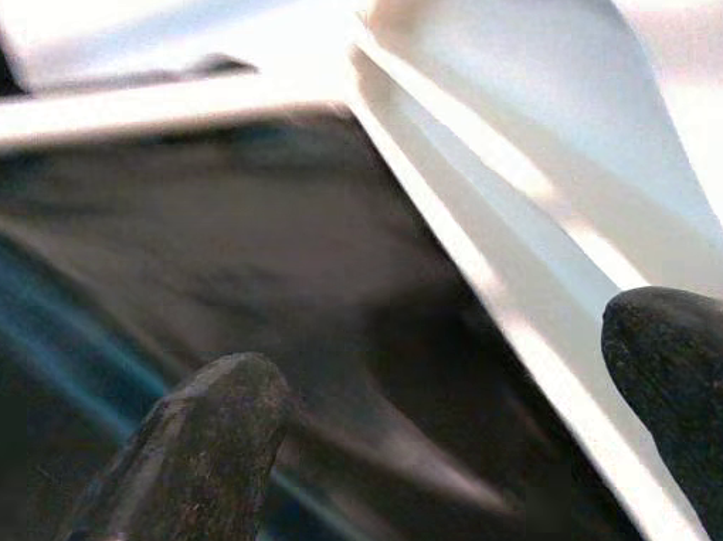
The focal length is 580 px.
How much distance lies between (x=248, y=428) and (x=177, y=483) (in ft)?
0.06

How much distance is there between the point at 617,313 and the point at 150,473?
3.03 inches

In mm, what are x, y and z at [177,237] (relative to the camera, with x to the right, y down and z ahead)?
(-94, -17, 302)

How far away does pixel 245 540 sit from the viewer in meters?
0.08

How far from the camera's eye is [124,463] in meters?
0.07

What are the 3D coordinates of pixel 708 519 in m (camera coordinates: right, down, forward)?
(0.047, 0.034, 0.075)

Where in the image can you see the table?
(560, 354)

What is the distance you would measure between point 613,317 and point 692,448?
0.03m

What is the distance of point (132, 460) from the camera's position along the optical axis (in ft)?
0.22

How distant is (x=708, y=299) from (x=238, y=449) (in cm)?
7.1

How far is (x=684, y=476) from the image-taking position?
0.08m

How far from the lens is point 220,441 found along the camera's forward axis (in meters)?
0.07

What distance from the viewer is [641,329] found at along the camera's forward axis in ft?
0.29

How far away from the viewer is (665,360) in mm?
80

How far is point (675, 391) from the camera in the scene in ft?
0.26
